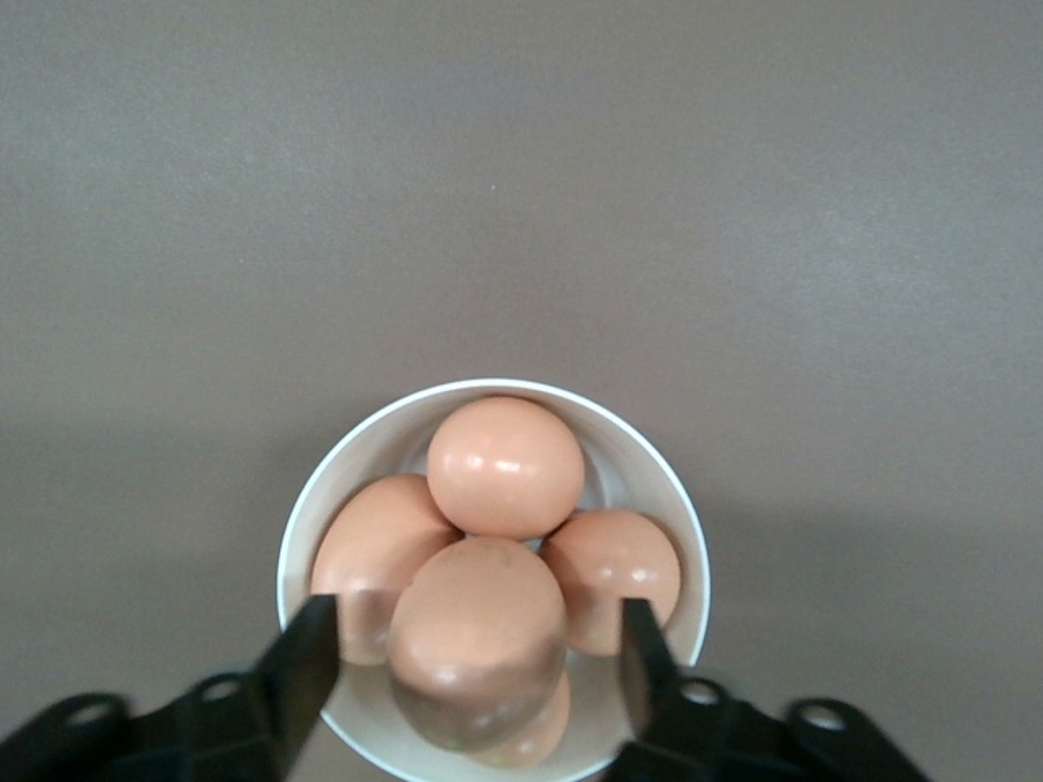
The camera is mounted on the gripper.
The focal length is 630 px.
In camera coordinates, the bowl has a depth of 186 mm.
Side to side, the width of the top egg is about 42 mm.
From the lens, the top egg is about 163 mm away.
